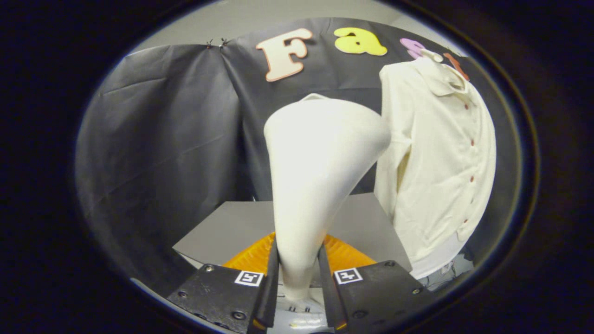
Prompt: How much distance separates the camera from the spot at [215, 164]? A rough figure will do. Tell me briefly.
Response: Maybe 0.53 m.

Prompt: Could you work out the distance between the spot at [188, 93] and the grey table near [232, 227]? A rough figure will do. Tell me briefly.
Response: Estimated: 0.63 m.

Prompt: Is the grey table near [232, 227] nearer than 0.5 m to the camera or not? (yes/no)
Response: yes

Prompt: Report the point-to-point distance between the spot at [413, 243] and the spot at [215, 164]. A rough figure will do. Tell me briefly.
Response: I get 0.70 m.

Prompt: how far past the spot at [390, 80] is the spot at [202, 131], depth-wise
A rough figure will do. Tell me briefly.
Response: Something like 0.28 m.

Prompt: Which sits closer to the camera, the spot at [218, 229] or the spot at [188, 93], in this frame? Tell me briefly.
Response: The spot at [218, 229] is closer to the camera.

